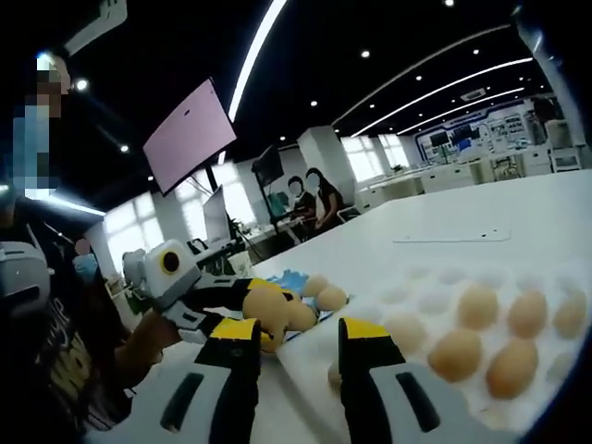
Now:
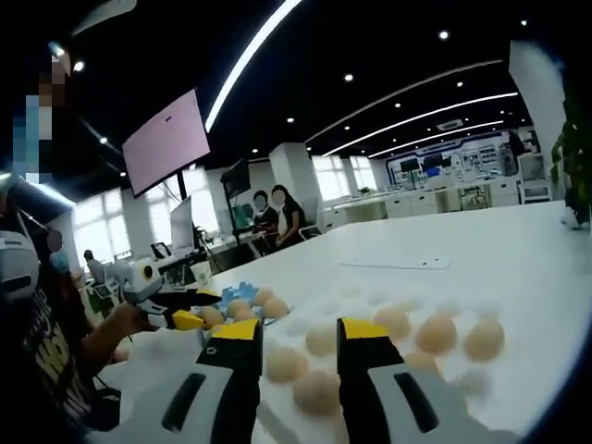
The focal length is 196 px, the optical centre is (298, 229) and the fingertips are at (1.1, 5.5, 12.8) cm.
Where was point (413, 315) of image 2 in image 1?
[494, 293]
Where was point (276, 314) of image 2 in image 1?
[333, 304]
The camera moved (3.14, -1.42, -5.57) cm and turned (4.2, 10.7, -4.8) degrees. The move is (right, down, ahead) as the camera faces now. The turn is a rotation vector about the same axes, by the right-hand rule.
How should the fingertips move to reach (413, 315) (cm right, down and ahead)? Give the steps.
Match in image 1: (494, 293)
Lens distortion: too large to triangulate
Estimated depth ≈ 18.0 cm
Right of the camera ≈ 13.2 cm
Down from the camera ≈ 9.9 cm
Offset = (right, down, depth) - fingertips = (13.2, 9.9, 18.0) - (1.1, 5.5, 12.8) = (12.1, 4.4, 5.2) cm
Would the fingertips close on that exact spot? no
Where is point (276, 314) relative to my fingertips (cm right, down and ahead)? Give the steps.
Match in image 1: (333, 304)
Lens distortion: too large to triangulate
Estimated depth ≈ 26.8 cm
Right of the camera ≈ -3.3 cm
Down from the camera ≈ 12.5 cm
Offset = (right, down, depth) - fingertips = (-3.3, 12.5, 26.8) - (1.1, 5.5, 12.8) = (-4.4, 7.0, 14.0) cm
Would the fingertips close on that exact spot? no
